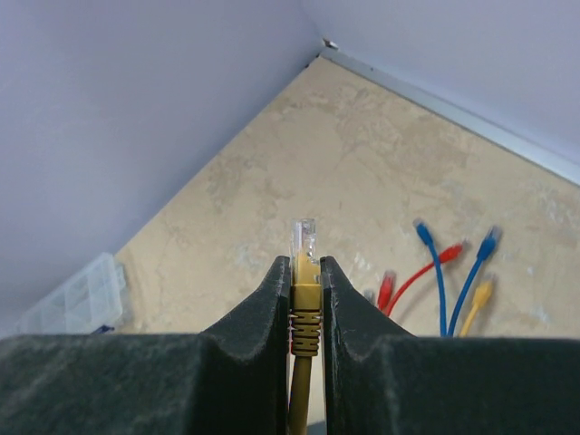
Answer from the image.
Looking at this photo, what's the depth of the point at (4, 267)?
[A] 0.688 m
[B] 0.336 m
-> A
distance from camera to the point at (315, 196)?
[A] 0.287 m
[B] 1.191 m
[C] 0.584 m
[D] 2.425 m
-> C
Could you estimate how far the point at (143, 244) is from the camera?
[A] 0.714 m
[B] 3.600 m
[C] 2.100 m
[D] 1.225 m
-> A
